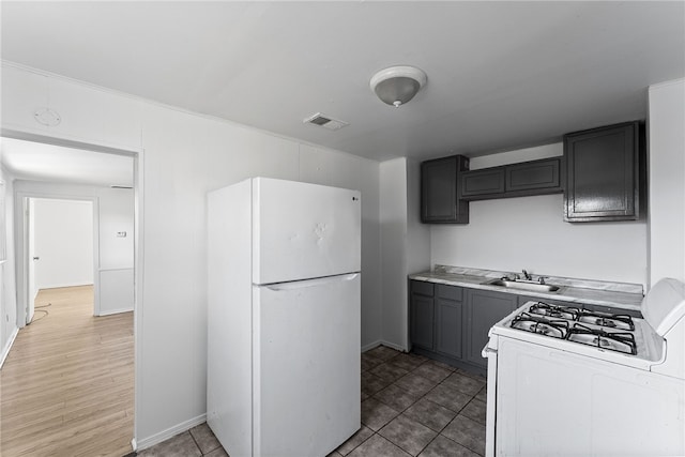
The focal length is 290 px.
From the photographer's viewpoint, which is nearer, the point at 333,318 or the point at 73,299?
the point at 333,318

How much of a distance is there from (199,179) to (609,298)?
328 cm

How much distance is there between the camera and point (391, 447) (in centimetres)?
188

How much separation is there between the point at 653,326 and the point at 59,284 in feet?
33.7

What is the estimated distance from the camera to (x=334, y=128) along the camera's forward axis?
242cm

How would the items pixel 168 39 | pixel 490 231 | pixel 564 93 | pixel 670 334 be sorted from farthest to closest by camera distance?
pixel 490 231 > pixel 564 93 > pixel 168 39 > pixel 670 334

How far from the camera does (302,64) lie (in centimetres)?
149

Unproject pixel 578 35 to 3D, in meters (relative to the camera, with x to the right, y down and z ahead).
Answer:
(1.04, -0.85, 1.26)

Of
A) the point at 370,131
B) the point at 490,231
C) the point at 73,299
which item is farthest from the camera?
the point at 73,299

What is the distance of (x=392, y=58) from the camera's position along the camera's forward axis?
1.42 metres

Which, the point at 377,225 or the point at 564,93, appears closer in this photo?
the point at 564,93

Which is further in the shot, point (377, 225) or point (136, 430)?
point (377, 225)

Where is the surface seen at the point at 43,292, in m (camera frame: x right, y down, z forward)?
(-6.85, 1.47, 6.57)

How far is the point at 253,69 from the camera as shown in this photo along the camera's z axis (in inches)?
60.6

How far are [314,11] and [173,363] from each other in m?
2.24

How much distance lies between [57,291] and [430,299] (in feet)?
27.6

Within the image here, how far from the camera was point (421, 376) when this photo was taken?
2811 mm

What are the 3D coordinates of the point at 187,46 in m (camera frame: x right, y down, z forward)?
(-0.72, -0.85, 1.34)

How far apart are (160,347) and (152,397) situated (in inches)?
12.7

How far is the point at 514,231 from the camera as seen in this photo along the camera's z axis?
310cm

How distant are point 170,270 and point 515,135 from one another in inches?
119

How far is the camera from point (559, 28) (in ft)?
3.97

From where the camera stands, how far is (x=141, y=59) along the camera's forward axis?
1440 mm
